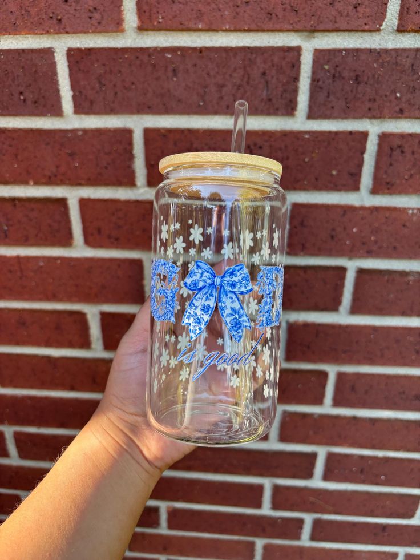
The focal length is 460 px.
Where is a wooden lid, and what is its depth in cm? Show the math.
Position in the image: (219, 160)
Edge pixels: (160, 160), (280, 163)
Size in the image = √((280 − 160)² + (163 − 160)²) = 120 px
True size ≈ 7.0 cm
Distance = focal length × true size / size in the image = 460 × 7.0 / 120 = 26.8 cm
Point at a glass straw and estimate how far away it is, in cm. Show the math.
Position in the image: (239, 127)
Edge pixels: (237, 153), (241, 101)
Size in the image = √((241 − 237)² + (153 − 101)²) = 52 px
True size ≈ 3.2 cm
Distance = focal length × true size / size in the image = 460 × 3.2 / 52 = 28.3 cm
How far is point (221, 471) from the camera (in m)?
0.409
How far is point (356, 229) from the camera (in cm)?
33.7
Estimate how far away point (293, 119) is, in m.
0.319
